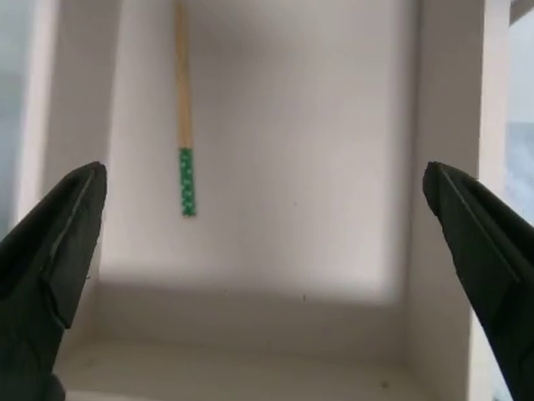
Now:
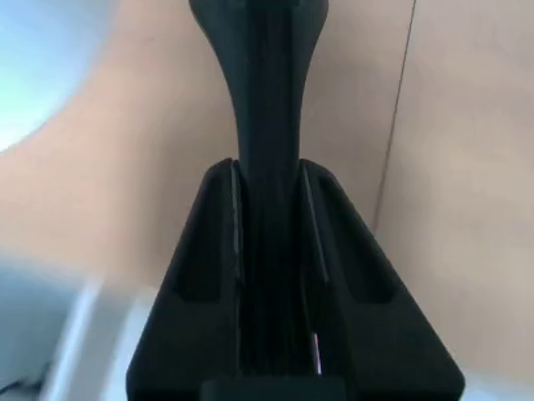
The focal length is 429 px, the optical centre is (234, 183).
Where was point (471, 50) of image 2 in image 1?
out of view
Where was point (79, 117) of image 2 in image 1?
out of view
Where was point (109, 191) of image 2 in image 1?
out of view
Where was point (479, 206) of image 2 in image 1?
out of view
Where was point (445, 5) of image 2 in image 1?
out of view
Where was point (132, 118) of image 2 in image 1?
out of view
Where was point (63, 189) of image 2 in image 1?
out of view
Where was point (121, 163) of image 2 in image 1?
out of view
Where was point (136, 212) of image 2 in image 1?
out of view
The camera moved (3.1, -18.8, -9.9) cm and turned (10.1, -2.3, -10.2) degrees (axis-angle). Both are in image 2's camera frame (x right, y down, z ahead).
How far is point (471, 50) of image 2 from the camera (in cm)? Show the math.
Match in image 1: out of view, so can't triangulate
Depth by eye ≈ 18.3 cm
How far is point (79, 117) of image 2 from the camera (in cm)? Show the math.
Match in image 1: out of view, so can't triangulate
Depth by eye ≈ 19.0 cm
